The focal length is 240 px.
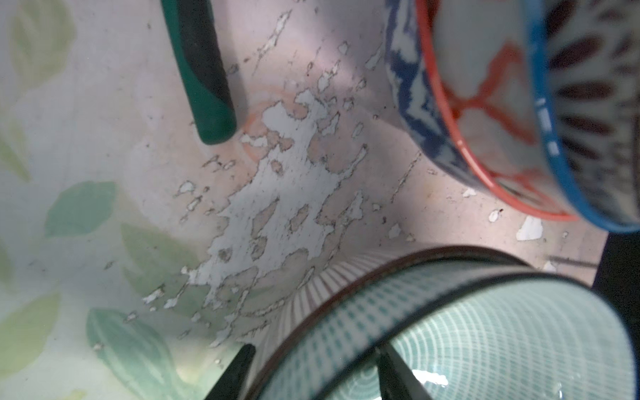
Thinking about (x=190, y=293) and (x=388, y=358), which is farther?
(x=190, y=293)

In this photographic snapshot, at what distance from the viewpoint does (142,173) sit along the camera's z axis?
0.297ft

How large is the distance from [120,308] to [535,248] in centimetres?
22.5

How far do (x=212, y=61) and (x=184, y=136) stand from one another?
0.03 meters

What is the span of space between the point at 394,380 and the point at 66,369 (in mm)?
127

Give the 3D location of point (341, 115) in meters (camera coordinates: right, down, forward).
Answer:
(0.009, -0.035, 0.109)

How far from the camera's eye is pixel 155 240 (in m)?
0.09

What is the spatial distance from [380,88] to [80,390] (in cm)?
17.6

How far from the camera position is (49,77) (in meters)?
0.08

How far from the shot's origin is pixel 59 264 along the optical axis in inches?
3.38

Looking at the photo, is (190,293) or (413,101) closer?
(413,101)

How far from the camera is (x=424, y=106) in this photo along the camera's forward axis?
63 mm

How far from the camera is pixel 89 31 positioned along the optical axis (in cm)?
8.3

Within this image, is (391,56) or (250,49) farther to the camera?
(250,49)

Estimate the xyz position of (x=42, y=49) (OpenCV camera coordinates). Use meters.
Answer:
(-0.091, -0.046, 0.080)

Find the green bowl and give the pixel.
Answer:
(500, 333)

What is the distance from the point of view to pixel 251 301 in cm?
10.7

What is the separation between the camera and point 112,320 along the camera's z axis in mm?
92
